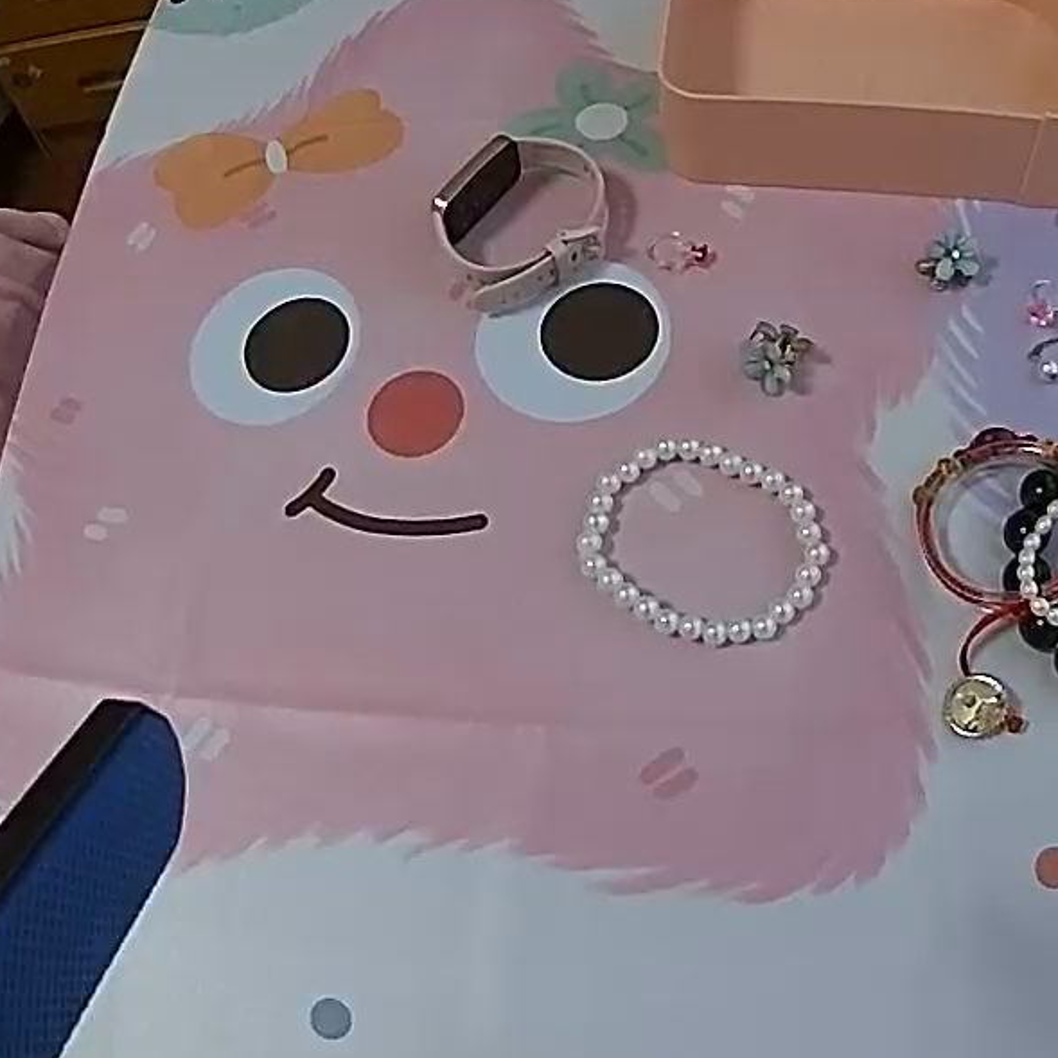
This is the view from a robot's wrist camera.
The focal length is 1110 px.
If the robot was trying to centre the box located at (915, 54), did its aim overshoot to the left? yes
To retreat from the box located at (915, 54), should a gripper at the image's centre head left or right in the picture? left
